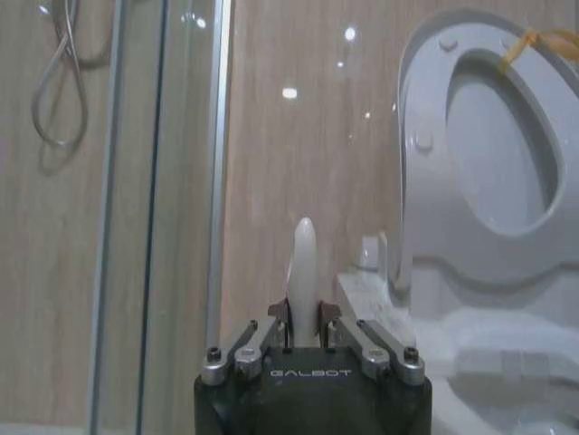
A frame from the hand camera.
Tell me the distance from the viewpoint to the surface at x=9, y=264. Approx. 86cm
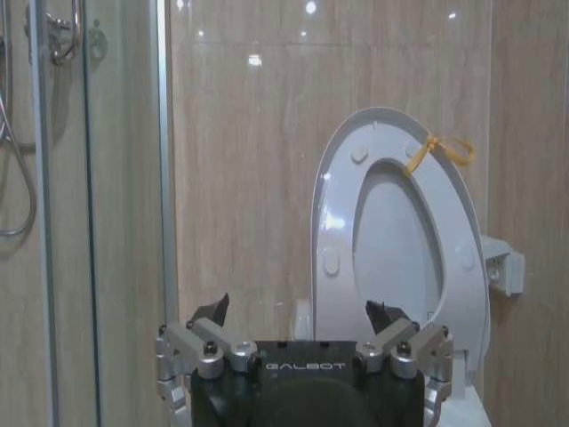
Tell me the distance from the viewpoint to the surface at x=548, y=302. Approx. 79cm
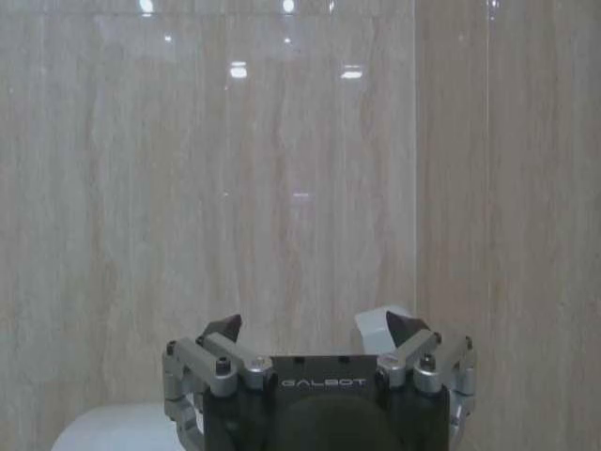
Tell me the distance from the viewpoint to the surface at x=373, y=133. Approx. 68cm
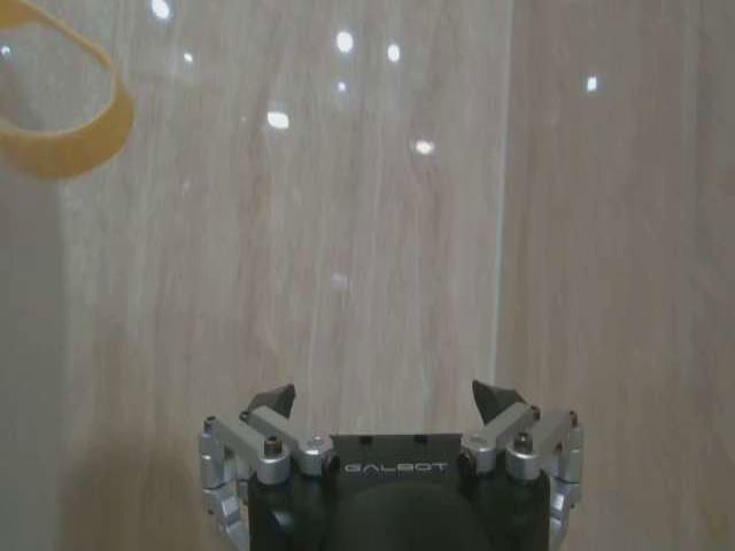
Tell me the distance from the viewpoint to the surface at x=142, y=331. Approx. 42cm
